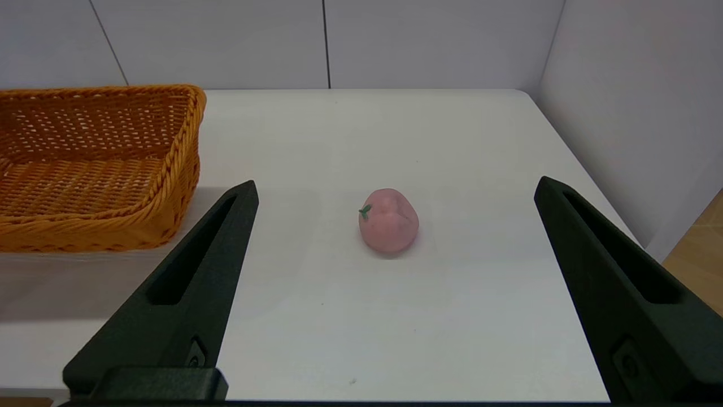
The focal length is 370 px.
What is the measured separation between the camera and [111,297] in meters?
0.428

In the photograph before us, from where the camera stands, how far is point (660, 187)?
47.9cm

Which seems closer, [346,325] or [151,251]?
[346,325]

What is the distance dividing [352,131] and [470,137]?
0.719 ft

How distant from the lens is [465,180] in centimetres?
57.4

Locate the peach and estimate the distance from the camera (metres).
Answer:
[388, 220], 0.440 metres

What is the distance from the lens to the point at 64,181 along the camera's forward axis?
0.543 metres

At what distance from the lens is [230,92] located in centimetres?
81.5

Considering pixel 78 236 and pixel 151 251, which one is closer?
pixel 78 236

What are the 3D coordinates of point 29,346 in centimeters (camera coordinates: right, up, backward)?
(-32.8, -14.3, -37.8)

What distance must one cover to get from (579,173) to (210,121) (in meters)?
0.676

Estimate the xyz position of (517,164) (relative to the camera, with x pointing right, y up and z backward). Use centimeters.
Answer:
(32.0, 8.7, -60.5)

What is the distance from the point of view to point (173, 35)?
0.742 m

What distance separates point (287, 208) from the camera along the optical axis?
52.9cm

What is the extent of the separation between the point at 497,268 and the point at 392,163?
246 millimetres

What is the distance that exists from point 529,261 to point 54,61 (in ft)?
3.372

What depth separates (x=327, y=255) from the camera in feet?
1.533

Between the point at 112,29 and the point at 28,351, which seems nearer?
the point at 28,351
